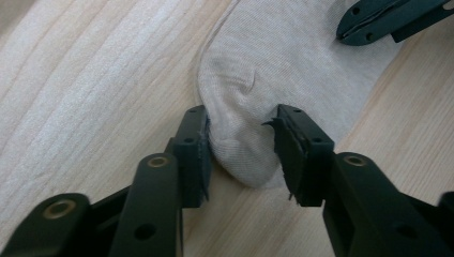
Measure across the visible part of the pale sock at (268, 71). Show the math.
True size ≈ 7.8 cm
Edge pixels: (216, 36), (351, 126)
Apparent size = √((351 - 216)² + (126 - 36)²) = 162 px
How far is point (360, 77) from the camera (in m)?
0.119
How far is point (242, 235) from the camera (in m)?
0.110
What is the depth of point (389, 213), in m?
0.051
